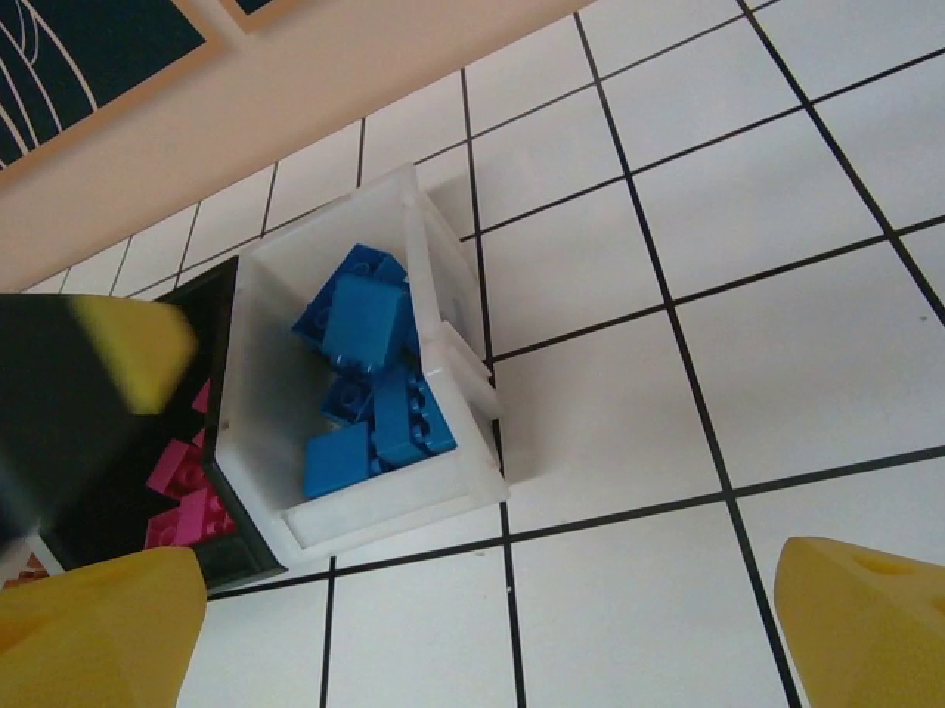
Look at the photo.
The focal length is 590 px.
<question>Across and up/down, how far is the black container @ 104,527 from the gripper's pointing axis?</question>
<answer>Left by 210 mm / down by 157 mm.</answer>
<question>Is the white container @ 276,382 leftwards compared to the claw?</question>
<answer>Yes.</answer>
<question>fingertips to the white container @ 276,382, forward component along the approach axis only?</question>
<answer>207 mm.</answer>
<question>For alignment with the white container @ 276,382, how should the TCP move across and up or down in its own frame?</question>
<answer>Left by 108 mm / down by 78 mm.</answer>
